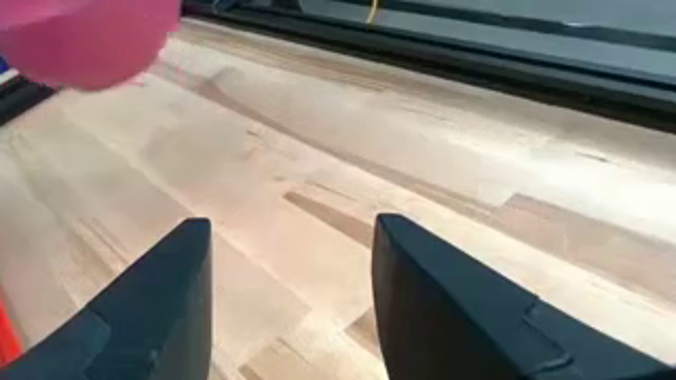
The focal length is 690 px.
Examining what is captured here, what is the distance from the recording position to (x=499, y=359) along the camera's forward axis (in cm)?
6.8

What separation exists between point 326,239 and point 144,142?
229mm

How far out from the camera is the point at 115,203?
1.559 ft

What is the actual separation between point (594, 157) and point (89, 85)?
30.4 cm

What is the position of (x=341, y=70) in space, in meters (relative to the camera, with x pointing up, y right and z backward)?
(0.092, 0.001, -0.530)

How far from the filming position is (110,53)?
1.386 ft

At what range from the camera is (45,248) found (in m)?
0.457

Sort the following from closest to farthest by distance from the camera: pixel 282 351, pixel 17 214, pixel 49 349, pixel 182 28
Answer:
pixel 49 349
pixel 282 351
pixel 17 214
pixel 182 28

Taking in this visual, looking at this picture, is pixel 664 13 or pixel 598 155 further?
pixel 664 13

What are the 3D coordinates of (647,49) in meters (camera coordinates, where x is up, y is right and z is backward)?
(0.433, 0.922, -2.216)

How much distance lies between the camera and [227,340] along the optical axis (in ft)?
1.104

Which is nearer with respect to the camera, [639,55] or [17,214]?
[17,214]

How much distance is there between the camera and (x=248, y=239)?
0.396 meters

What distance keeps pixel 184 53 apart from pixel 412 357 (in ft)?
2.039

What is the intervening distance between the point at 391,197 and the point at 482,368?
0.318 metres

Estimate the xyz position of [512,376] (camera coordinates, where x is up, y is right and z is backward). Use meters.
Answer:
(-0.016, 0.015, -0.066)

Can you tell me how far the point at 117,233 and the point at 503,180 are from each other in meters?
0.243

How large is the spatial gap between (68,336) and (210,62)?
23.14 inches

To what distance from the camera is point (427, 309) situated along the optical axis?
84 mm

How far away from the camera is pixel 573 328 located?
0.073m

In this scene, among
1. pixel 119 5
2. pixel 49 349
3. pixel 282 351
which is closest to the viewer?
pixel 49 349

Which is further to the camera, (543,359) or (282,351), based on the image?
(282,351)

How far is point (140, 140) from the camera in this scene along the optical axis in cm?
54.5
